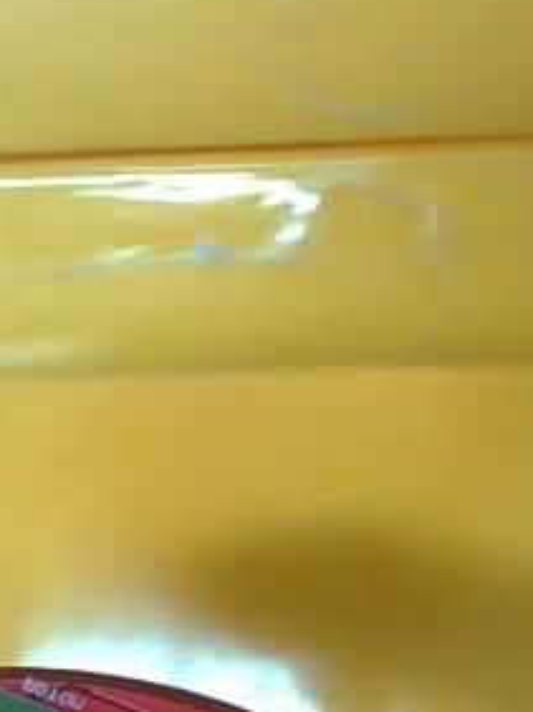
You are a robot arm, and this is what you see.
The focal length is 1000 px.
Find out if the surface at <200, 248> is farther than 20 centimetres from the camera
no
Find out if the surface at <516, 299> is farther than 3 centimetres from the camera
yes
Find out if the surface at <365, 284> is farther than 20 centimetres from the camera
no
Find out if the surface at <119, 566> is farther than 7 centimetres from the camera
yes
